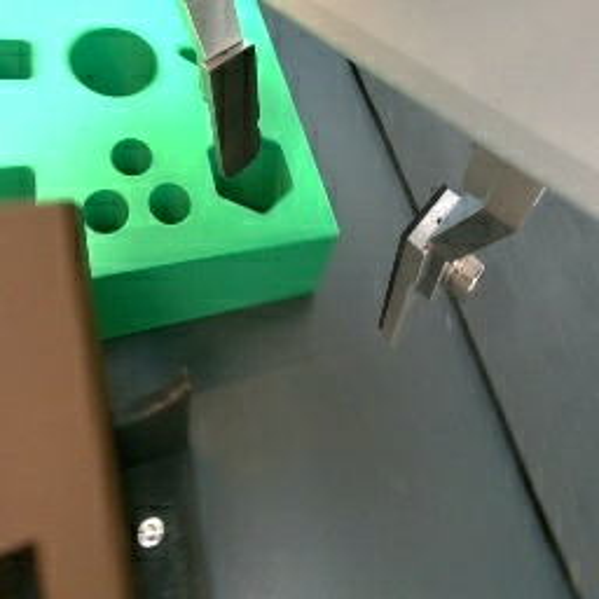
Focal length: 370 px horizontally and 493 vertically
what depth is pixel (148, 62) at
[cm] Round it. 25
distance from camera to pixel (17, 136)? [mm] 187
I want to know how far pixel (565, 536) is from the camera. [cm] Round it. 22
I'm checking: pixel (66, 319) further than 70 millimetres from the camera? yes
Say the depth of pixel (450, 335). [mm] 275
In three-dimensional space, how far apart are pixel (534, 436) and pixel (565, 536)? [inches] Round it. 2
